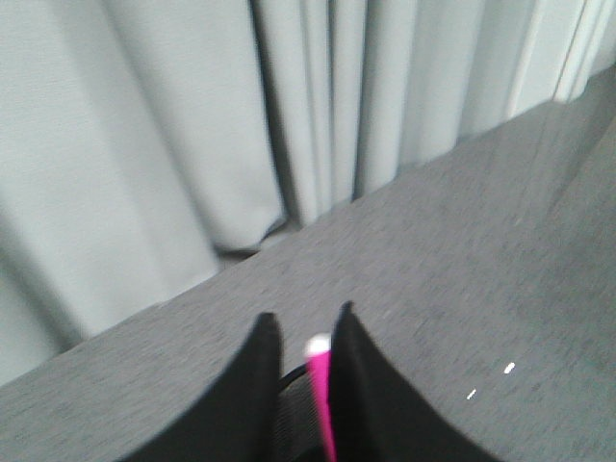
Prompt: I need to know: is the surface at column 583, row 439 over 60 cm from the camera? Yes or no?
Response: no

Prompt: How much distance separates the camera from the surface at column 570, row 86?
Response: 70 cm

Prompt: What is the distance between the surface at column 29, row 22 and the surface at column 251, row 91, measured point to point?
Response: 18 cm

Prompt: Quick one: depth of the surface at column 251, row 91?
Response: 40 cm

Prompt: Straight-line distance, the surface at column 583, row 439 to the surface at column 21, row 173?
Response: 40 cm

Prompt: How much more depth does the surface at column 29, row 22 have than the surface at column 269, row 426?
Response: 17 cm

